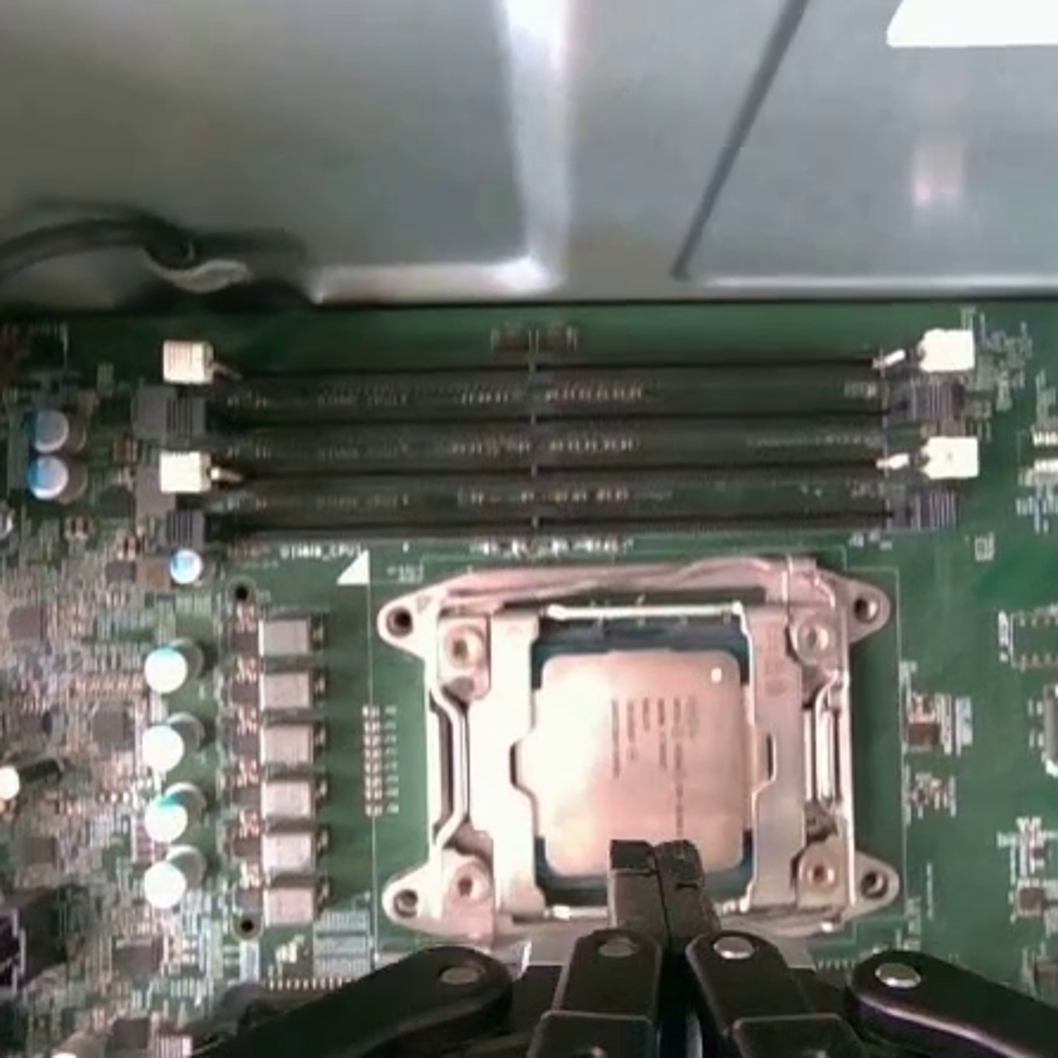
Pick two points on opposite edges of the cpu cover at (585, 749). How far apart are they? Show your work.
Actual size: about 8.2 cm
Endpoints: (428, 757), (847, 737)
Size in the image = sqrt((847 - 428)^2 + (757 - 737)^2) = 419 px
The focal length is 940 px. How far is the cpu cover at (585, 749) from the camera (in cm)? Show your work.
Distance = focal length * actual size / size in the image = 940 * 8.2 / 419 = 18.4 cm
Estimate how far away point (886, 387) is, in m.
0.19
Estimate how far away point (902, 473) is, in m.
0.19
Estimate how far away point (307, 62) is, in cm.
10.4
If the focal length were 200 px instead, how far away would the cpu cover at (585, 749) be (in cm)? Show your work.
Distance = focal length * actual size / size in the image = 200 * 8.2 / 419 = 3.9 cm
